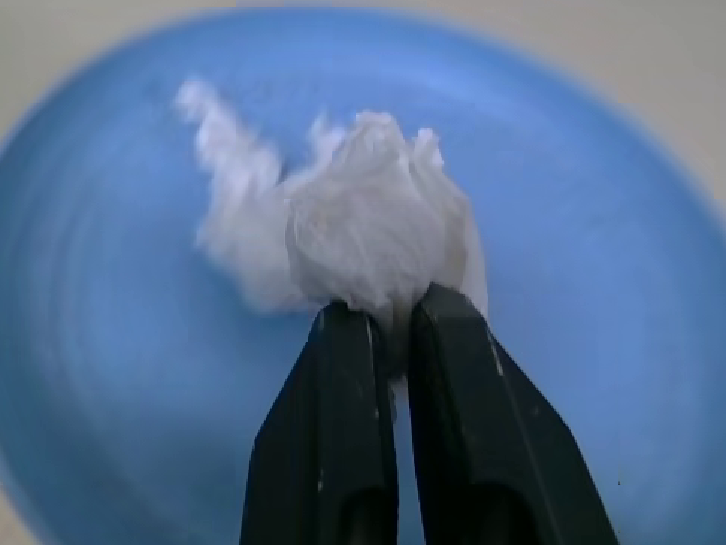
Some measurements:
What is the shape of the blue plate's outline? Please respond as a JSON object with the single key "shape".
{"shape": "round"}
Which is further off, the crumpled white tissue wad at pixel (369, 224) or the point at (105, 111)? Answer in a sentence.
As for the crumpled white tissue wad at pixel (369, 224) and the point at (105, 111), the farther away is the point at (105, 111).
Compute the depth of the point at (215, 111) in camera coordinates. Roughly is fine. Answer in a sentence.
The point at (215, 111) lies at roughly 190 mm from the camera.
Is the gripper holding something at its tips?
Yes, it is.
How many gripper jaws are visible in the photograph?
Two jaws
